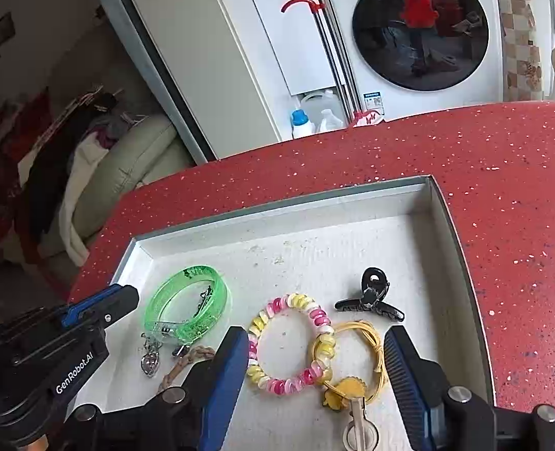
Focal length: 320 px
Operator: Can you tell if the beige clip seen at [362, 449] is closer to the camera than the grey tray seen at [457, 264]? (Y/N)
Robot: Y
Operator: What's the depth of the point at [101, 217] in this frame? Give it in inches.
Robot: 35.8 inches
Operator: Does the camera see the point at [180, 144] from a shorter distance than the point at [327, 174]? (Y/N)
Robot: N
Operator: Between the point at [368, 423] and the point at [420, 54], which is further from where the shot was taken?
Robot: the point at [420, 54]
Operator: Check: the point at [272, 297] nearer than 20 inches to camera? (Y/N)
Robot: Y
Operator: What is the depth value of the point at [484, 413]? Give it in inches.
Robot: 2.2 inches
